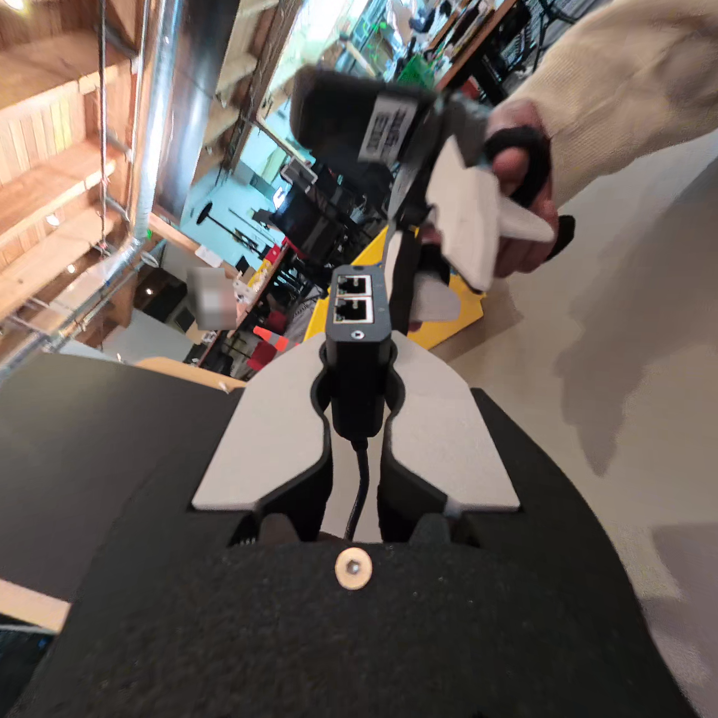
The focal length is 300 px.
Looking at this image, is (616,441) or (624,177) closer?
(616,441)

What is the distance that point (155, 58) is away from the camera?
3026mm

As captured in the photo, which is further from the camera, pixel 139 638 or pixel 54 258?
pixel 54 258

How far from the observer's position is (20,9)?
8.146 feet

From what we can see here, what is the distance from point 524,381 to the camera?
26.6 cm

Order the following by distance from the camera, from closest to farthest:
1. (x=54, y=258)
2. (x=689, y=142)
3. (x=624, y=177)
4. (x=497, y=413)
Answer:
(x=497, y=413) → (x=689, y=142) → (x=624, y=177) → (x=54, y=258)

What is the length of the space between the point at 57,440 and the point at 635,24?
737 millimetres

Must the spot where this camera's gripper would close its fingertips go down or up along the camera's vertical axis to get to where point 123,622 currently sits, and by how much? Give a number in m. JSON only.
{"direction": "down", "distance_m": 0.049}

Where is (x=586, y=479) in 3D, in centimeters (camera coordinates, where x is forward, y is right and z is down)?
(19.4, 14.7, 7.8)

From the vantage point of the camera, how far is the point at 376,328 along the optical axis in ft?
0.315

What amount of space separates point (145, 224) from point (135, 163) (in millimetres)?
1142

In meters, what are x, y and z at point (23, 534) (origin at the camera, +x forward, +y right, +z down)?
(0.370, -0.412, 0.216)

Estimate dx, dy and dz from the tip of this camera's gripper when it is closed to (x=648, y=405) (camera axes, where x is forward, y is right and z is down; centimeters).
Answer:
(4.6, 18.3, 3.9)

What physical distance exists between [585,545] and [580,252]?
321mm

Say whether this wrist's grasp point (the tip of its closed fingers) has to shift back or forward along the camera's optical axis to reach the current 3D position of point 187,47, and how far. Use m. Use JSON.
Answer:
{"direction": "forward", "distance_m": 3.235}

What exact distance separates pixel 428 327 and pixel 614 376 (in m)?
0.191

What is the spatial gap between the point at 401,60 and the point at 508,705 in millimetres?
2565

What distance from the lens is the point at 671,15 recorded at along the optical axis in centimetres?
17.7

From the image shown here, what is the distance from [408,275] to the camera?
0.198m

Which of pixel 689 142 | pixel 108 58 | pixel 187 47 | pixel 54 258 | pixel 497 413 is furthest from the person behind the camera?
pixel 54 258

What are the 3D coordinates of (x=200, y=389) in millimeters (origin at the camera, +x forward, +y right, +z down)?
(488, -257, 49)

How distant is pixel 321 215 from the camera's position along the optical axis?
2997 mm

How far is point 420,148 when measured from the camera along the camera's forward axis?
19.0 cm

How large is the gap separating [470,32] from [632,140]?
1.380 meters

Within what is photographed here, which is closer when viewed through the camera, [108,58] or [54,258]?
[108,58]

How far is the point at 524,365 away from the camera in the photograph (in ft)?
0.903

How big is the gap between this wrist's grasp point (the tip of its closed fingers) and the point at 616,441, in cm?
18.4
